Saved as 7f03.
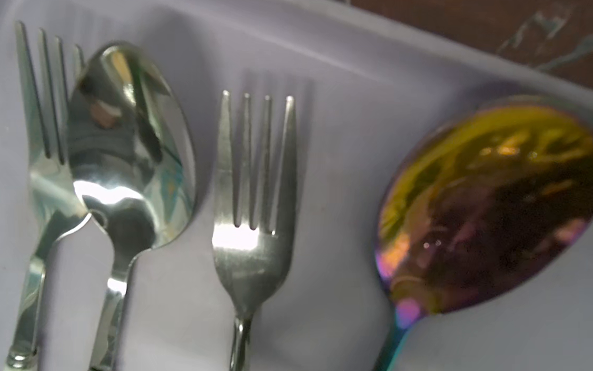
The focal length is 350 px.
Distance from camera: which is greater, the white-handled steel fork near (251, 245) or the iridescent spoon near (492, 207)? the white-handled steel fork
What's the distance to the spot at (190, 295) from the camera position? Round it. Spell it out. eleven centimetres
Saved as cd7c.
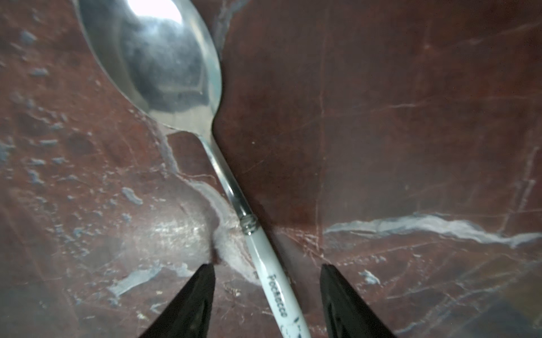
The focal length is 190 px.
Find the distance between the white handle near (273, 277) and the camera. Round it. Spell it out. nine centimetres
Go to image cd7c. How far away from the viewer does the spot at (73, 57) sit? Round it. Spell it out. seven centimetres
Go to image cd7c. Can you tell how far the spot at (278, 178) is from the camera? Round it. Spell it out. nine centimetres
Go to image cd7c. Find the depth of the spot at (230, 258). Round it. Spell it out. ten centimetres
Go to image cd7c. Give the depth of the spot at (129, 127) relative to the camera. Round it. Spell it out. eight centimetres
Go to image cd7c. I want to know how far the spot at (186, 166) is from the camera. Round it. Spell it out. eight centimetres
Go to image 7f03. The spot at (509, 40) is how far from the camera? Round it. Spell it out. nine centimetres
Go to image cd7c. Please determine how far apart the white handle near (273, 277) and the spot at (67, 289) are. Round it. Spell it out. eleven centimetres
